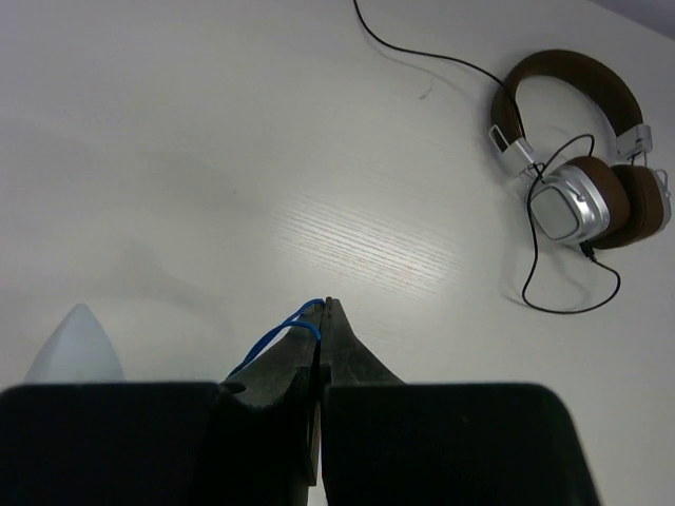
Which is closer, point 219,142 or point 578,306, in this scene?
point 219,142

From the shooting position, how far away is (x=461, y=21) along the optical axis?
0.42 m

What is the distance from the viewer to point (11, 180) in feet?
1.04

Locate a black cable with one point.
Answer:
(525, 289)

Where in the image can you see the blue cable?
[271,336]

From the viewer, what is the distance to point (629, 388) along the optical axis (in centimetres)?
40.4

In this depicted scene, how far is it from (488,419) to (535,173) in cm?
39.6

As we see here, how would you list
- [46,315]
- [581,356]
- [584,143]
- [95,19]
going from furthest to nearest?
[584,143]
[581,356]
[95,19]
[46,315]

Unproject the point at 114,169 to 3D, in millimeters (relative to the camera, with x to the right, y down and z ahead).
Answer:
(-182, -70, 334)

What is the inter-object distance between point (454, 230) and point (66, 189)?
0.33m

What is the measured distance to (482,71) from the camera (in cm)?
41.8

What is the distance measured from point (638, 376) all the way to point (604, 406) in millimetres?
49

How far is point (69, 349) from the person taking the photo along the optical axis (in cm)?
30.9

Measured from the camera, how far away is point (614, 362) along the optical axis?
0.40m

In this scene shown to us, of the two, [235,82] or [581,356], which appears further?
[581,356]

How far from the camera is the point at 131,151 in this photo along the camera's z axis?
1.111 feet

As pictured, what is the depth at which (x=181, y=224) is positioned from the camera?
339mm

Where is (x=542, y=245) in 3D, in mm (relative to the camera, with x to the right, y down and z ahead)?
(199, -11, 406)

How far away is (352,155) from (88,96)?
0.23 metres
